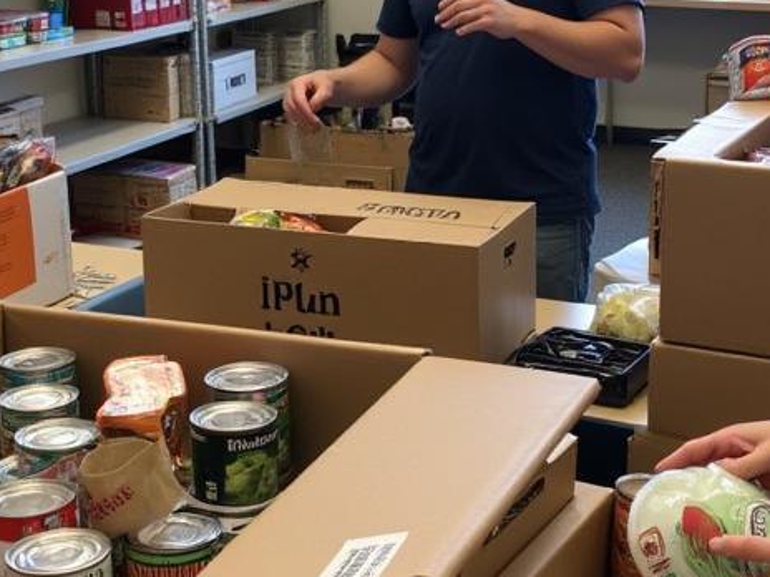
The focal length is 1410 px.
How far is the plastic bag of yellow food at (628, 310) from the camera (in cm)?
206.6
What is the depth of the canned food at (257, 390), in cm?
134.6
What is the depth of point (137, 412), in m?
1.348
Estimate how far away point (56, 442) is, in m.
1.232
